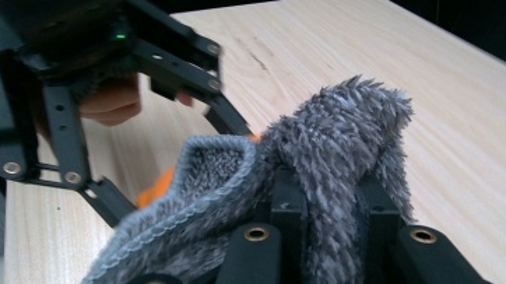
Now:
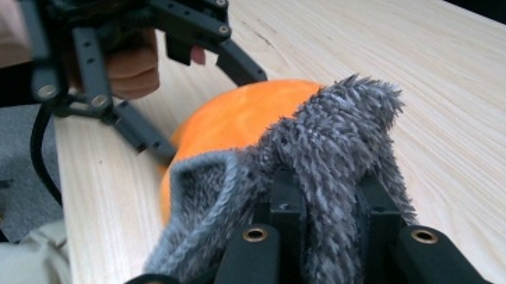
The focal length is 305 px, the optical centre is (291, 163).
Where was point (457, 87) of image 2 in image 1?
[464, 137]
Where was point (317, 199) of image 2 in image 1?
moved
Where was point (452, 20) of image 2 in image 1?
[457, 56]
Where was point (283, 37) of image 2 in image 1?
[280, 61]
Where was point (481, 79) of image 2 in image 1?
[488, 128]
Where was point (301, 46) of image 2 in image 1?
[299, 74]
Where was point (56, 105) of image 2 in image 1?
moved
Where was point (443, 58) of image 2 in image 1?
[449, 100]
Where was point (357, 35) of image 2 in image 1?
[359, 66]
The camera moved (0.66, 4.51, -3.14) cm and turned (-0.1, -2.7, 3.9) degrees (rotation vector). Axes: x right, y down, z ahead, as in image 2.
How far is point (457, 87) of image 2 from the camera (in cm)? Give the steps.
In image 1: (464, 137)
Lens distortion: small
With the camera's turn undone = (464, 137) rotated by (0.1, 2.7, -3.9) degrees = (481, 123)
Disparity in y = 123 - 87 = 36 px
Pixels from centre = 123 - 163 = -40 px
Depth = (focal length * move down - pixels from centre * move ahead) / disparity = (305 * 4.51 - (-40) * (-3.14)) / 36 = (1375.55 - 125.6) / 36 = 1249.95 / 36 = 34.7 cm
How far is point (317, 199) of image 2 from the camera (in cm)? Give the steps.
In image 1: it moved, so can't triangulate
Estimated depth: about 7.7 cm
